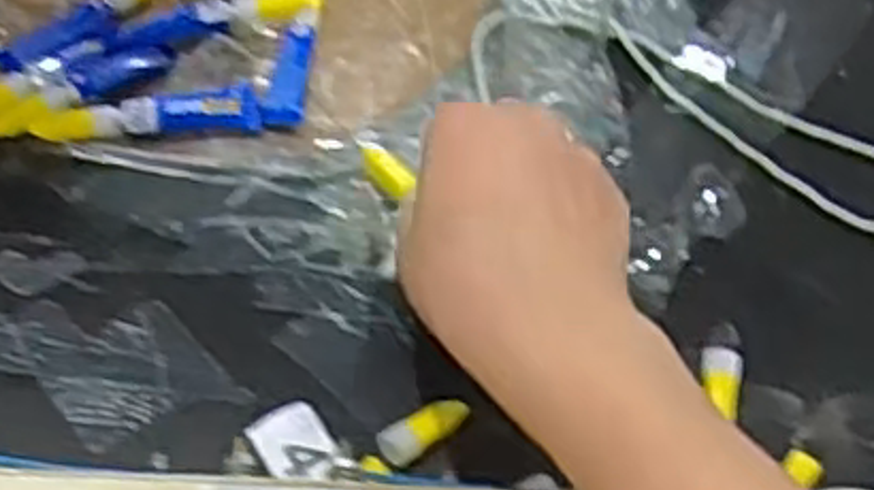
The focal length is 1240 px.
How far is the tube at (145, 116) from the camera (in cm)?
48.7
